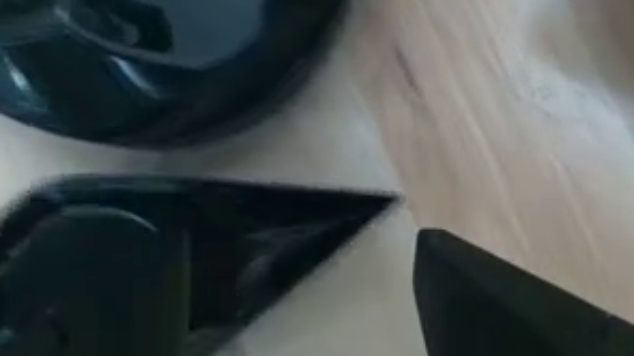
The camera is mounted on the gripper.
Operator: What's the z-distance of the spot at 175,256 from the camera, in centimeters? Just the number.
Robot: 9.3
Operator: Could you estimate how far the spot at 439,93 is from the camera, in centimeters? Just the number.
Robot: 14.4
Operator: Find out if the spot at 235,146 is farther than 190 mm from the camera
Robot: No.
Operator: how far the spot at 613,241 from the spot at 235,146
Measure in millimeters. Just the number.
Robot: 76
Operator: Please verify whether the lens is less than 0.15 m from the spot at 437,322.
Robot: Yes.
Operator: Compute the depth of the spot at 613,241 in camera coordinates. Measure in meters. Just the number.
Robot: 0.139
